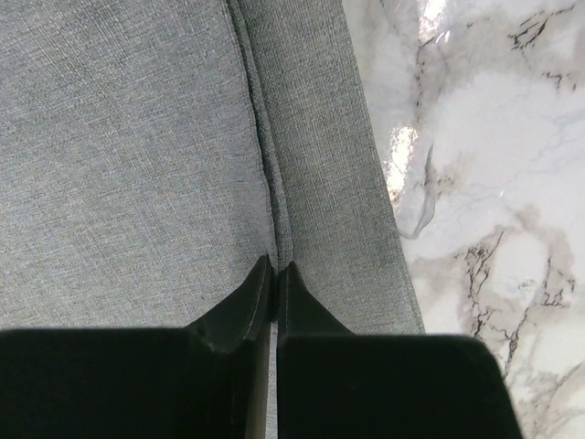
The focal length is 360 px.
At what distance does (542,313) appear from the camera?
174 millimetres

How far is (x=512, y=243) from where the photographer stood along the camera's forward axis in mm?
159

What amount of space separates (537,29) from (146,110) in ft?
0.48

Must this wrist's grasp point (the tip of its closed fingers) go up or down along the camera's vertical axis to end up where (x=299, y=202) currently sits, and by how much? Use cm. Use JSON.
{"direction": "up", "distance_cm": 2.8}

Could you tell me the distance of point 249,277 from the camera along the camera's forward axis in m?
0.12

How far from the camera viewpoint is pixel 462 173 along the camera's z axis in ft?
0.48

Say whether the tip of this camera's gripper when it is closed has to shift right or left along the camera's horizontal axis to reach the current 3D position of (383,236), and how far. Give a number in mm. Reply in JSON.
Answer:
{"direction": "right", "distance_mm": 45}

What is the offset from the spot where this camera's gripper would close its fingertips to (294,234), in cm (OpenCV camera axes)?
(0.6, -1.4, 0.5)

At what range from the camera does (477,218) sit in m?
0.15

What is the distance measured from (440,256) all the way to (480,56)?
8.3 cm

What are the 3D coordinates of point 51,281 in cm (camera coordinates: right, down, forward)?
(-11.1, 2.6, 16.1)

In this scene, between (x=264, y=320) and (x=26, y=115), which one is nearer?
(x=264, y=320)

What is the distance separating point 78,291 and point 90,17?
0.11m

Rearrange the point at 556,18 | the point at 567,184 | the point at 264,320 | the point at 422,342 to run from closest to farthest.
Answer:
the point at 422,342 → the point at 264,320 → the point at 556,18 → the point at 567,184

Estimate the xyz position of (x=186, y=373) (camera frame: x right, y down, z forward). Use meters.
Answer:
(-0.011, 0.016, 0.038)

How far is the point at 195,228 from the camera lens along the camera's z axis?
15.3cm

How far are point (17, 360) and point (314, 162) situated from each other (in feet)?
0.41

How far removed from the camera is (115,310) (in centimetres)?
16.7

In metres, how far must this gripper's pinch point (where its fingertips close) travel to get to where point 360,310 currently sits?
0.05

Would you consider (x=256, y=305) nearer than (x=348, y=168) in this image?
Yes

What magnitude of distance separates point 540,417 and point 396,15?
0.737 ft

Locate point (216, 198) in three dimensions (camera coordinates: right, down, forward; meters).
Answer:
(-0.032, -0.011, 0.148)

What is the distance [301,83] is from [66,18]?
85 mm

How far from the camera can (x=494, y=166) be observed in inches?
5.76

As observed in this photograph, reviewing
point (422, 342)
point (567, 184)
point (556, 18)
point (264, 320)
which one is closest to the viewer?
point (422, 342)

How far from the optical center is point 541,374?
0.621ft
